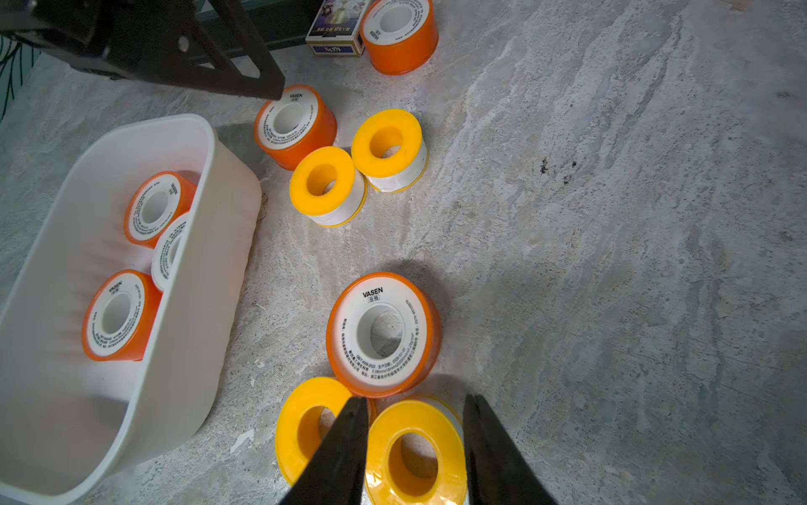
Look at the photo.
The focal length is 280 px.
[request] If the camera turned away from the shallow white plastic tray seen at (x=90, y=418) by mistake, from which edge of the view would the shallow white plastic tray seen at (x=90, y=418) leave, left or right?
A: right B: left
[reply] B
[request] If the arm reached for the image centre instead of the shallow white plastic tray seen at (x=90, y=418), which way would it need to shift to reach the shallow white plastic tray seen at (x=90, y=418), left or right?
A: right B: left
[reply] B
